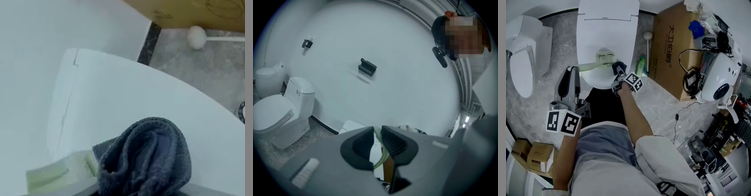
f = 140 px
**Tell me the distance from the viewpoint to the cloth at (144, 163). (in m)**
0.081

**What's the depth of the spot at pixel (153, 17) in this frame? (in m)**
0.697

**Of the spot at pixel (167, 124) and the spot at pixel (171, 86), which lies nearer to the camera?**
spot at pixel (167, 124)

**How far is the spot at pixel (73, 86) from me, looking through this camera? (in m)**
0.358

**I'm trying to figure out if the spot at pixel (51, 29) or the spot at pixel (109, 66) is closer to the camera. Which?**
spot at pixel (109, 66)

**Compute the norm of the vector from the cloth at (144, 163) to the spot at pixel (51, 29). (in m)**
0.633

